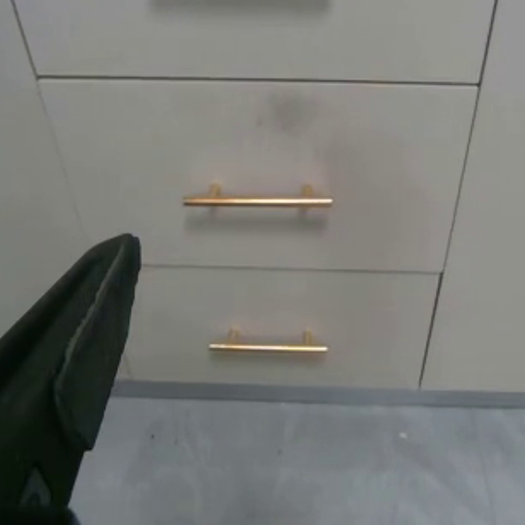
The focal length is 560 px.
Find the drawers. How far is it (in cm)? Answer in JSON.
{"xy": [265, 144], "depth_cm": 54.0}
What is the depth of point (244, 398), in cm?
89.6
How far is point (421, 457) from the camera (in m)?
0.835
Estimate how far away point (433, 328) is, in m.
0.707
